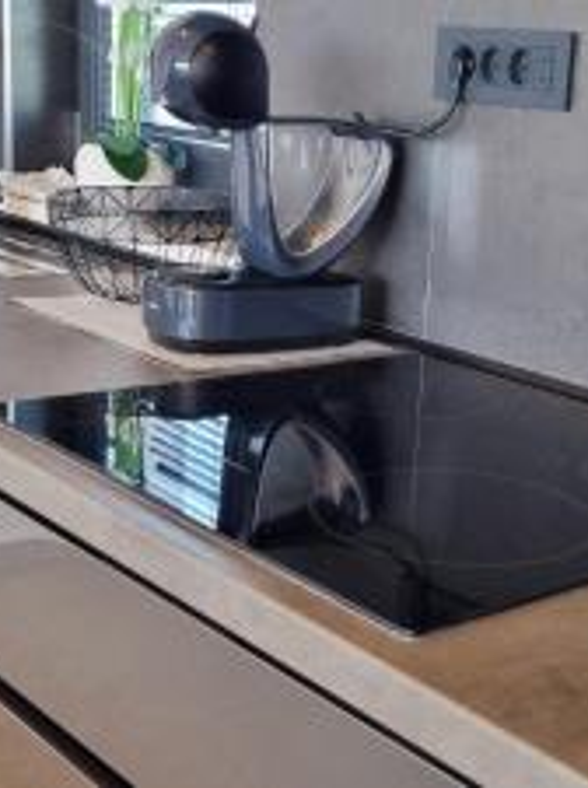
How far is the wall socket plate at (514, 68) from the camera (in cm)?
156.5
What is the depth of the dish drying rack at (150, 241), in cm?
199.9
